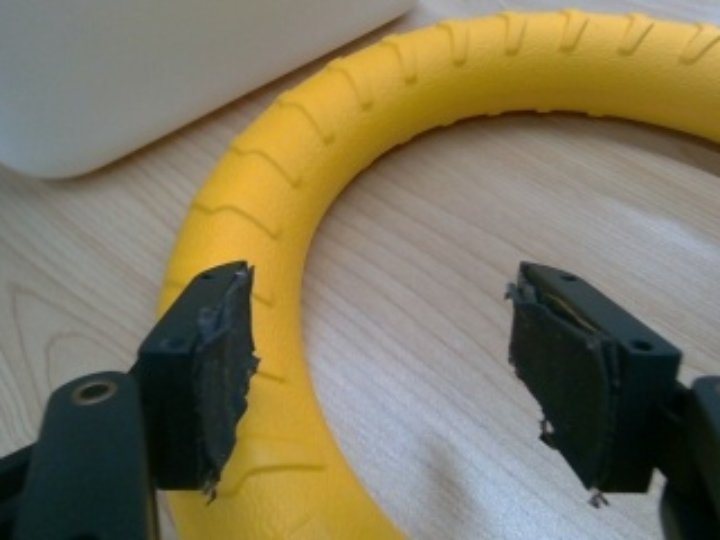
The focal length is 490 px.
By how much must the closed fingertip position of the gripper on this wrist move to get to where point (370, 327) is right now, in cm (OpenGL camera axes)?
(-0.1, -1.3, -5.6)

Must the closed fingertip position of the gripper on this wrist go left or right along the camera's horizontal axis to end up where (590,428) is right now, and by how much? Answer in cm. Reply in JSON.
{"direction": "right", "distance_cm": 3.1}

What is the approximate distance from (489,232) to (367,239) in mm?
48

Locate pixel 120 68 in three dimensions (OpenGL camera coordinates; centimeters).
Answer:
(-9.1, 7.7, -18.1)

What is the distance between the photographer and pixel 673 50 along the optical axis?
20.1 centimetres

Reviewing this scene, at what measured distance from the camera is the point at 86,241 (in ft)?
0.615

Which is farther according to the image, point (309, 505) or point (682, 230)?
point (682, 230)

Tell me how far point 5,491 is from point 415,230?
6.11 inches

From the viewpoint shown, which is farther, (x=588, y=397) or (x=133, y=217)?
(x=133, y=217)

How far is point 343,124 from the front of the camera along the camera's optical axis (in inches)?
6.85

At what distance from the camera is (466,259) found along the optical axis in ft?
0.608

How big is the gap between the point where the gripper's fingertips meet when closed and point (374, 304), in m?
0.061

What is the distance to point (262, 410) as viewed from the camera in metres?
0.110

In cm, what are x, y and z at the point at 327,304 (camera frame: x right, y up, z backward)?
(-1.2, -1.2, -17.3)

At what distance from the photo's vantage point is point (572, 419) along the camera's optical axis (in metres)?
0.081

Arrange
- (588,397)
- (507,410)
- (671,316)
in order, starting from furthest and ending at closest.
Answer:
(671,316), (507,410), (588,397)

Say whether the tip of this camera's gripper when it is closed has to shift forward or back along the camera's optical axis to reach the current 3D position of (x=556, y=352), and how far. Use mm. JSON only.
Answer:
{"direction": "back", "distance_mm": 28}

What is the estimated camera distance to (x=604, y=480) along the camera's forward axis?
74mm

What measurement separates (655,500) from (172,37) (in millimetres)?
224

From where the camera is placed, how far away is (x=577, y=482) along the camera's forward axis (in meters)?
0.141

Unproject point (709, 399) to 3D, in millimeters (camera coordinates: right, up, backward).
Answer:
(46, -17, -65)

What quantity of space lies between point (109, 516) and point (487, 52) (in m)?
0.203

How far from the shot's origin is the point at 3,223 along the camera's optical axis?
7.55 inches

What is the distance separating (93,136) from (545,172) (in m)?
0.187

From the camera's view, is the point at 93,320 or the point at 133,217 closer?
the point at 93,320

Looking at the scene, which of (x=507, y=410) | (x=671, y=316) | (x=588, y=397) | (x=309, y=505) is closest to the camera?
(x=588, y=397)

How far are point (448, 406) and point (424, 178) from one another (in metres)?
0.098
